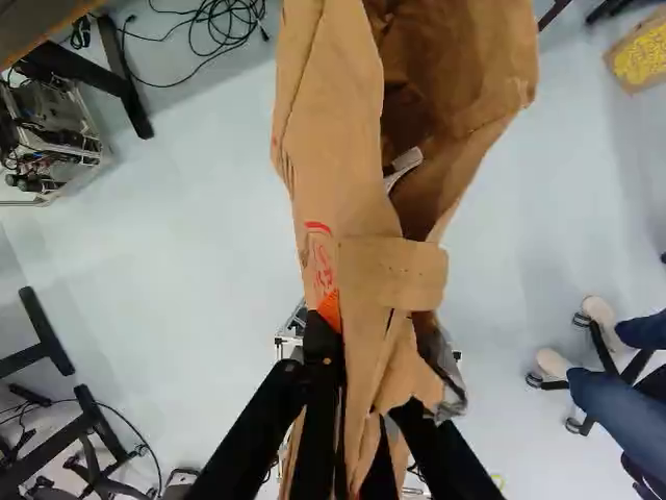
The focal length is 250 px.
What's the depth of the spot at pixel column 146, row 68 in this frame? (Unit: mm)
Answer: 1161 millimeters
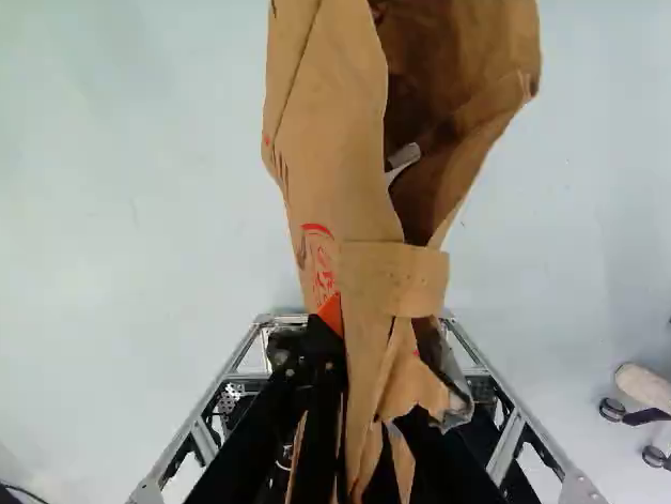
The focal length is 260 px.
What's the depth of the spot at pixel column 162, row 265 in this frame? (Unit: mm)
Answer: 787 millimeters
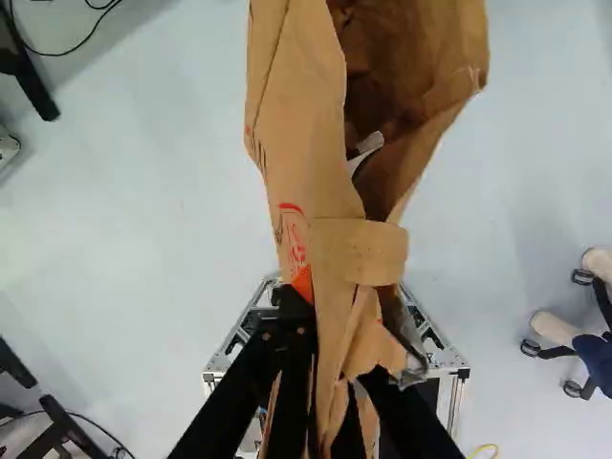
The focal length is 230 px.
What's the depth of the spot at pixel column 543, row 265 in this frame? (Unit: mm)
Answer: 977 millimeters
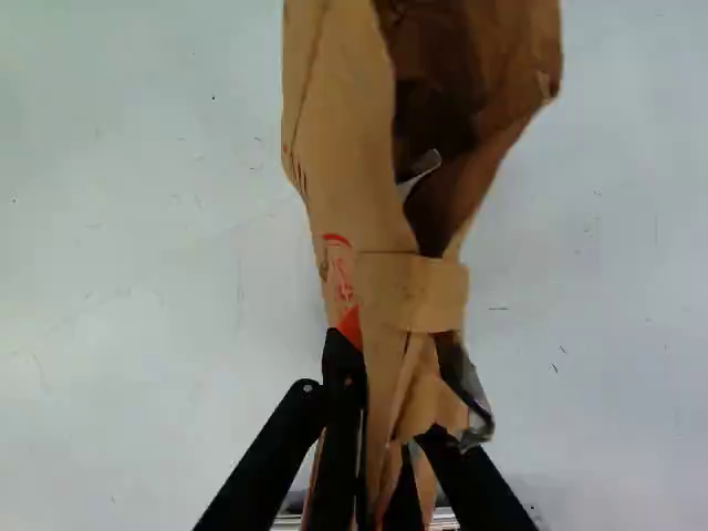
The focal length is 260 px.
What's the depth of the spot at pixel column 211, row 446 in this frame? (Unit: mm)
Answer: 507 millimeters
